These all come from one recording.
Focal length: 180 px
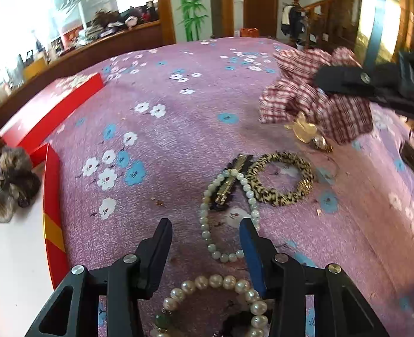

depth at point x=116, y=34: 46 cm
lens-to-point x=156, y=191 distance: 15 cm
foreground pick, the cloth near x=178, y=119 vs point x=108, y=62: The cloth near x=178, y=119
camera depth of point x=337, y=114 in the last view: 9 cm
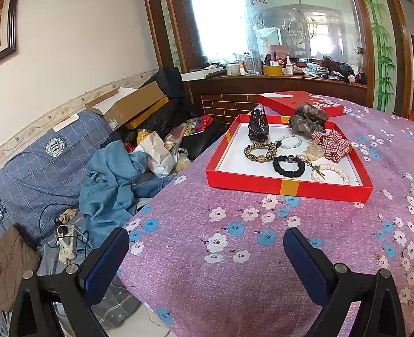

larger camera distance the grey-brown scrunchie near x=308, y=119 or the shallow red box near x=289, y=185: The grey-brown scrunchie
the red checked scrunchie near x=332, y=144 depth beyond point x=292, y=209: 6 cm
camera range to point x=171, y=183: 32 cm
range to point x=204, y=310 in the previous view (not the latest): 9 cm
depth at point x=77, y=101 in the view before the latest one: 27 cm
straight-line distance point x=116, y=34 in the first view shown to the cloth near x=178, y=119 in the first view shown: 56 cm
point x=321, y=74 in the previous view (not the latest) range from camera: 9 cm
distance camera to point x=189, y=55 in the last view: 120 cm
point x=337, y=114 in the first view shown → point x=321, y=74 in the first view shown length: 3 cm
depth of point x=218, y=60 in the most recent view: 120 cm
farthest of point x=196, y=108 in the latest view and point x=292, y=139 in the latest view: Point x=196, y=108 in the latest view
